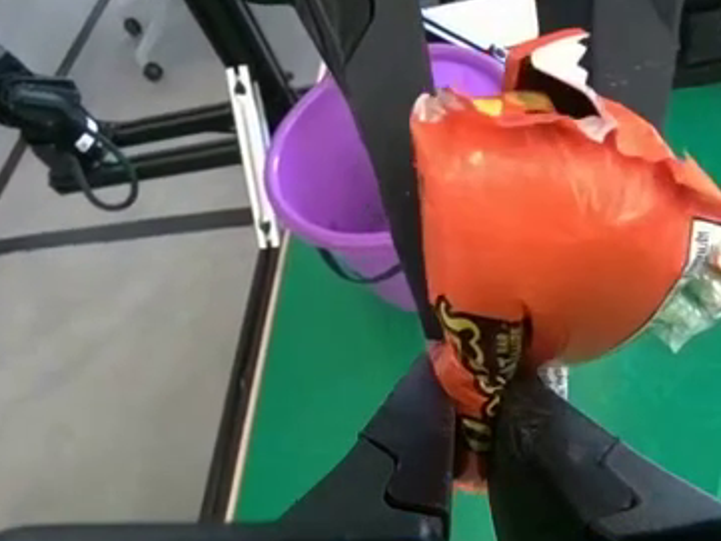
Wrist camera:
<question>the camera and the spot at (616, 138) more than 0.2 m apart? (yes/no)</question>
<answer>No.</answer>
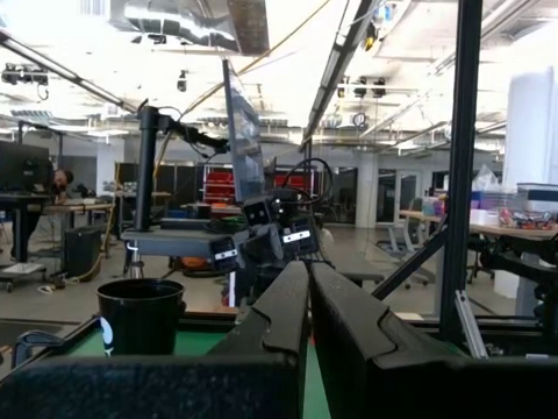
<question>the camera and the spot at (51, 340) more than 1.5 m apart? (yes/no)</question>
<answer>No.</answer>
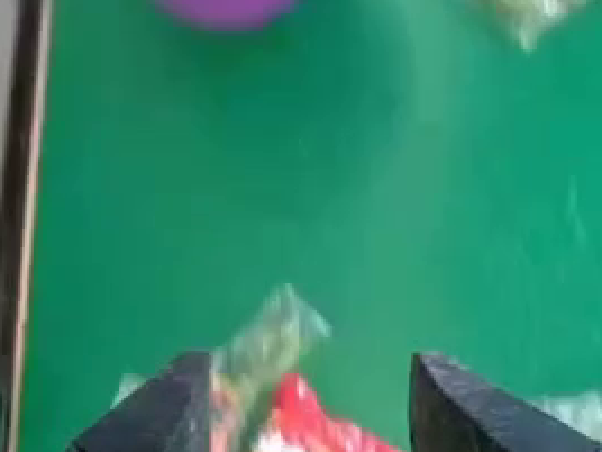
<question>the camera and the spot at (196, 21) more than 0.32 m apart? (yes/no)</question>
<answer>Yes.</answer>
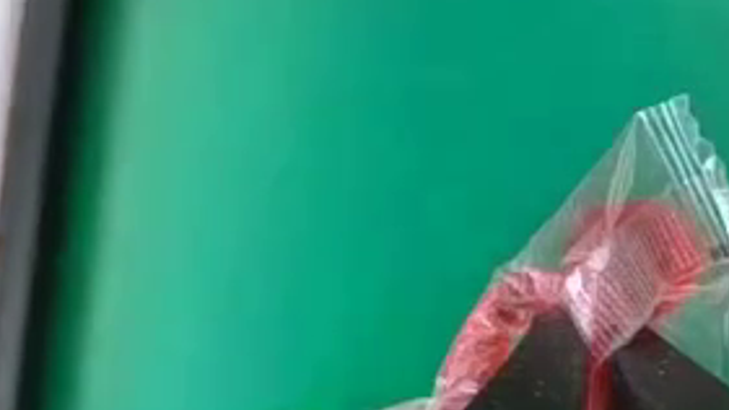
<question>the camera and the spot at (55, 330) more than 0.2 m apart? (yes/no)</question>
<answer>Yes.</answer>
